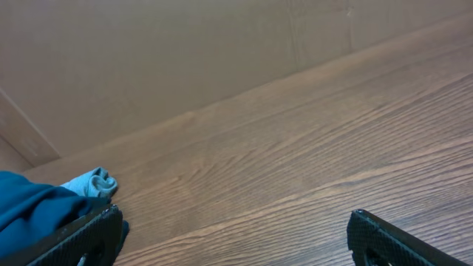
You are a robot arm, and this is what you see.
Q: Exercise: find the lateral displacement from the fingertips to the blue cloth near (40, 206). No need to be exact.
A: left by 0.22 meters
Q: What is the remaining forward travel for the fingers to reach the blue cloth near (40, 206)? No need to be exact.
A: 0.13 meters
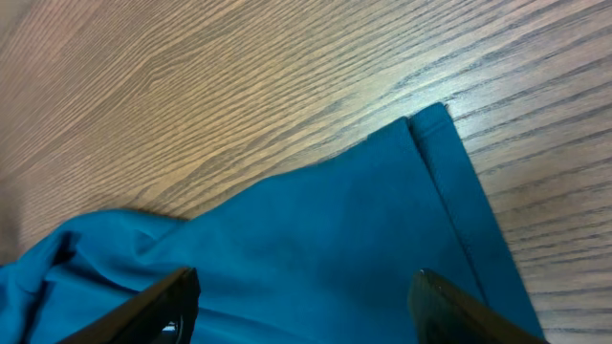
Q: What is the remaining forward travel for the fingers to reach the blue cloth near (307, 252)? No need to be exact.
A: 0.09 meters
